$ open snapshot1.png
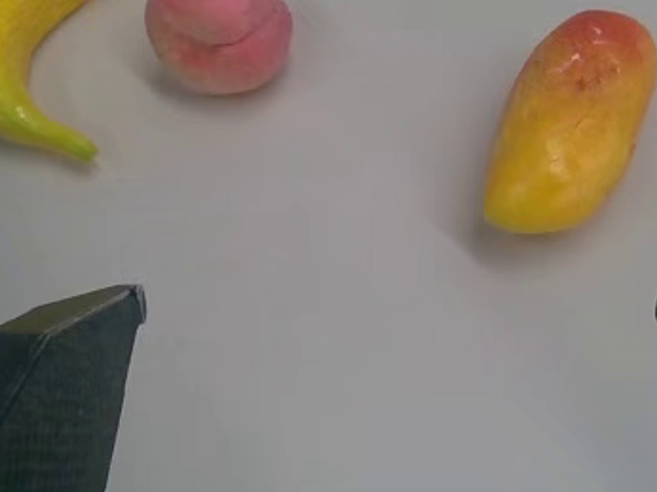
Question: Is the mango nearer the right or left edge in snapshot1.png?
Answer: right

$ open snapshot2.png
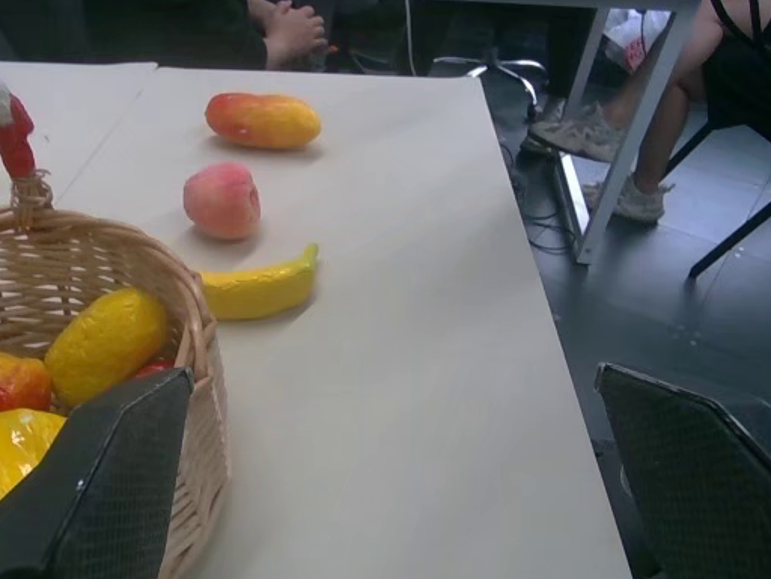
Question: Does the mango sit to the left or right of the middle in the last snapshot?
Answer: left

